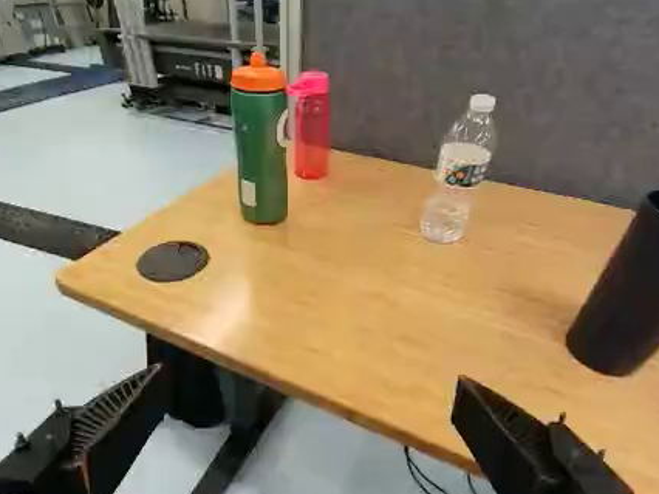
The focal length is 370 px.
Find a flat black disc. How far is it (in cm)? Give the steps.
Position in the image: (170, 262)
Opposite edges: (136, 267), (208, 255)
Apparent span = sqrt((208 - 136)^2 + (267 - 255)^2) = 73 px
Actual span: about 9.4 cm
Distance = focal length * actual span / apparent span = 370 * 9.4 / 73 = 47.6 cm
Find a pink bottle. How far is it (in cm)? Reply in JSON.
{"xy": [313, 132], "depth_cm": 65.4}
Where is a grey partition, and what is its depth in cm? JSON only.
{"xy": [511, 44], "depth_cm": 61.7}
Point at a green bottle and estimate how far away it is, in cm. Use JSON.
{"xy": [263, 158], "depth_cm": 50.3}
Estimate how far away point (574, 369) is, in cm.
37.9
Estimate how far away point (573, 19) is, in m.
0.567
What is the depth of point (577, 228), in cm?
60.2
